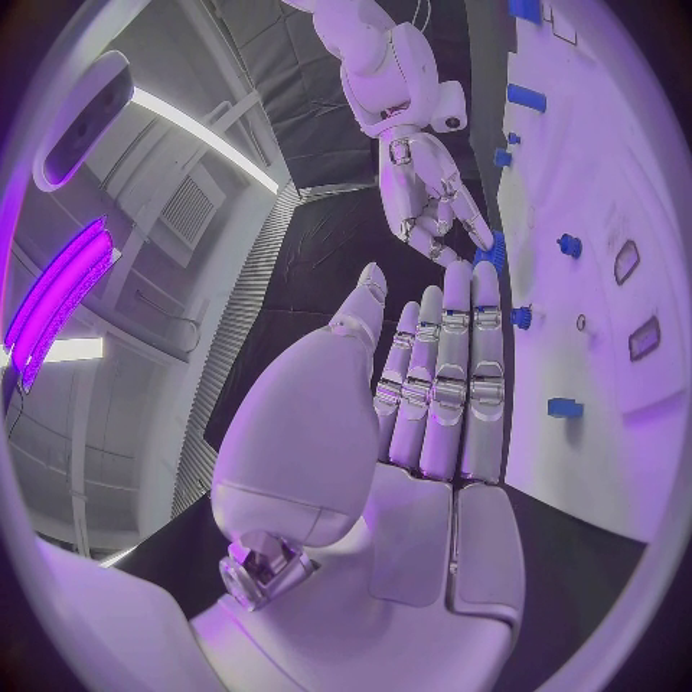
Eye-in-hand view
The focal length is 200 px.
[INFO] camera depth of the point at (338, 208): 113.2 centimetres.
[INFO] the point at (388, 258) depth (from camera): 87.7 centimetres.
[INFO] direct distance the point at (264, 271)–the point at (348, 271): 77.2 centimetres.
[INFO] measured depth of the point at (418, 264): 80.6 centimetres.
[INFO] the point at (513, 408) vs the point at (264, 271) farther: The point at (264, 271).
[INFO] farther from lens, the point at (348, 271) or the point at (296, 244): The point at (296, 244).
